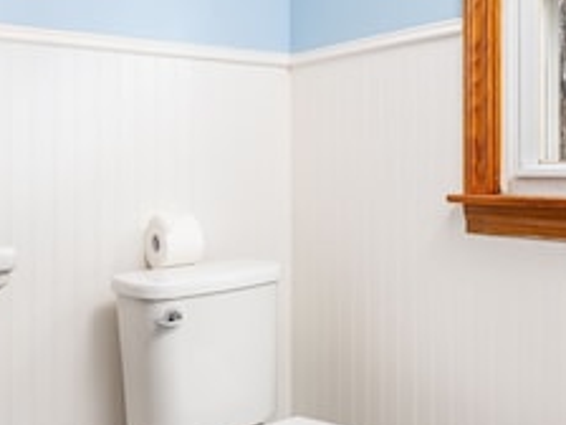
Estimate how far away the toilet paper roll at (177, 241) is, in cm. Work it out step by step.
Opposite edges: (143, 243), (205, 243)
Actual size ≈ 15.6 cm
Size in the image = 205 - 143 = 62 px
Focal length ≈ 700 px
Distance = focal length · actual size / size in the image = 700 · 15.6 / 62 = 176.1 cm
